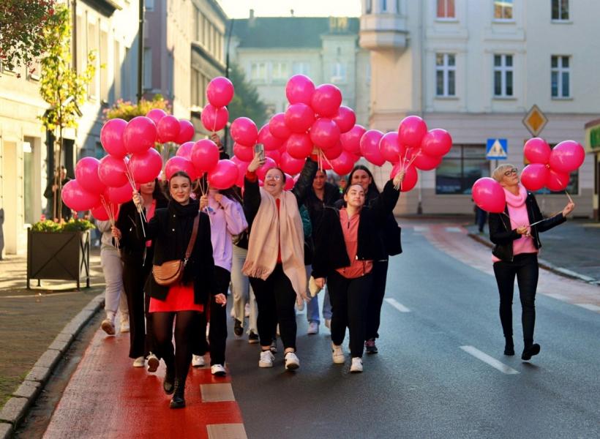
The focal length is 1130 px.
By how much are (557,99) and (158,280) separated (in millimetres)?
49203

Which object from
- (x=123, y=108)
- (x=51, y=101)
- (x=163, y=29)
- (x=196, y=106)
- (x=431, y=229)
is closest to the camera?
(x=51, y=101)

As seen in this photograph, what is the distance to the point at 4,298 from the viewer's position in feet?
53.7

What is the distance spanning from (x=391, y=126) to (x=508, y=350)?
4547 cm

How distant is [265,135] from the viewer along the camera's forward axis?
11.3 metres

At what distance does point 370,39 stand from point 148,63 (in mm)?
11270

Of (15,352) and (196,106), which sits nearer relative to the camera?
(15,352)

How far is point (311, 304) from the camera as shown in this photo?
516 inches

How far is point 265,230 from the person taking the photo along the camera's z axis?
1036cm

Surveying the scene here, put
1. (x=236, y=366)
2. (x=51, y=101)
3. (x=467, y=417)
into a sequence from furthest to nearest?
(x=51, y=101) → (x=236, y=366) → (x=467, y=417)

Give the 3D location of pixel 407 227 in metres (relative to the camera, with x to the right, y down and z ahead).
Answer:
(4.04, 0.31, 42.41)

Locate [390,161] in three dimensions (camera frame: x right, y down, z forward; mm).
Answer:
(873, -562, 10945)

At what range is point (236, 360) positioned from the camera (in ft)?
36.0

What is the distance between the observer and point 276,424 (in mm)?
7828

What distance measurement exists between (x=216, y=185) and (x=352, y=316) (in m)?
1.71

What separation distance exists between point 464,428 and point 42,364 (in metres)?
4.38

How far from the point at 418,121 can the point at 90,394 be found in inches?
158

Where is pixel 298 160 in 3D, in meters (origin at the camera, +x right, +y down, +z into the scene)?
(-0.02, -0.59, 11.27)

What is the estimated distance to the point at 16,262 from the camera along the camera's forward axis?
24.8 meters

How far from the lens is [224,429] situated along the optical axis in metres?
7.70

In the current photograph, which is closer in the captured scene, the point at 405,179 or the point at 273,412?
the point at 273,412

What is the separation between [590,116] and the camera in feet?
182

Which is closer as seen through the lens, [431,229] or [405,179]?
[405,179]
